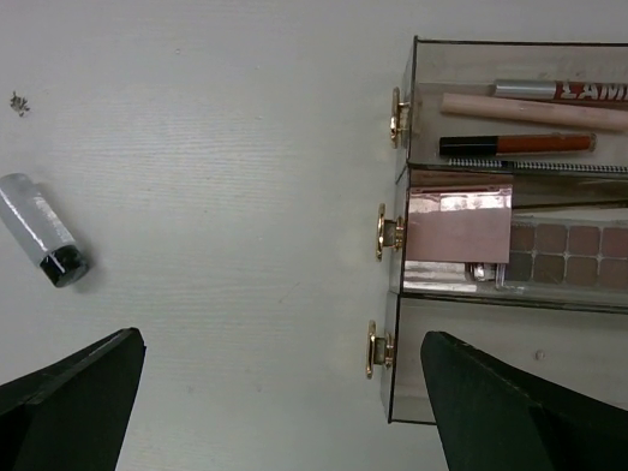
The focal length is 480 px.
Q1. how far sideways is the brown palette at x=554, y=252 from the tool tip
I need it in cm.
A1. right 18.3

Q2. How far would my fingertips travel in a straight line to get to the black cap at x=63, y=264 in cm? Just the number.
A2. 26.0

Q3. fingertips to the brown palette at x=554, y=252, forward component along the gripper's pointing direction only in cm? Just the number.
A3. 13.6

